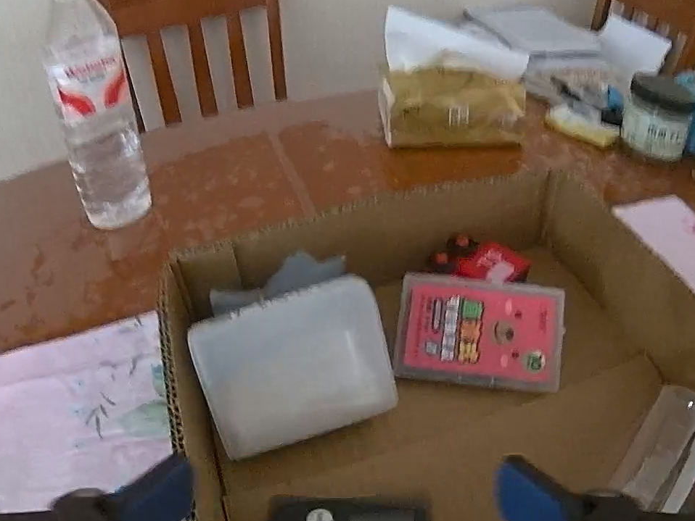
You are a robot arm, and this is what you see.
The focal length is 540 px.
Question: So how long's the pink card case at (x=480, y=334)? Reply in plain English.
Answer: It's 3.4 inches long.

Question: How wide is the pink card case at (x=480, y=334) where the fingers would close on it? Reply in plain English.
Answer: Just about 2.1 inches.

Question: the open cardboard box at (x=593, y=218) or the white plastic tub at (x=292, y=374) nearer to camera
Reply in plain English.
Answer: The white plastic tub, by the look of it.

